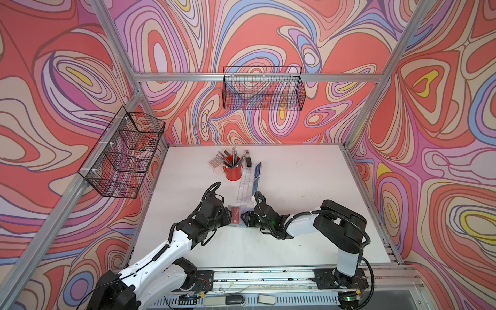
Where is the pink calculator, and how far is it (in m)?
(216, 163), 1.122 m
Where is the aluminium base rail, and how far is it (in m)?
(350, 287), 0.662 m
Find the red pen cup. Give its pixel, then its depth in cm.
(232, 168), 100.5 cm
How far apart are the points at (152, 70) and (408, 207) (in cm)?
130.5
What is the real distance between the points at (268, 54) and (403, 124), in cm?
67.5
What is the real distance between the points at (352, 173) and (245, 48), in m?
0.893
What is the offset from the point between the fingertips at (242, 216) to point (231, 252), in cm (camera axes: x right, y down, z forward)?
-4.5, 13.2, -8.8
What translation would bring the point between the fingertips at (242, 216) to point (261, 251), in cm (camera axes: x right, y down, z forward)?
8.4, 13.0, -8.7
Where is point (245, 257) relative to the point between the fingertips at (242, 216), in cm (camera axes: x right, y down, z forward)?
1.6, 14.7, -10.0
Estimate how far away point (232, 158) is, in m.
1.035
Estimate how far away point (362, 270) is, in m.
0.765
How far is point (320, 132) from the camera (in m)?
1.224
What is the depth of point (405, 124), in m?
0.807
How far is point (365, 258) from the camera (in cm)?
71.5
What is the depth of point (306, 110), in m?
1.104
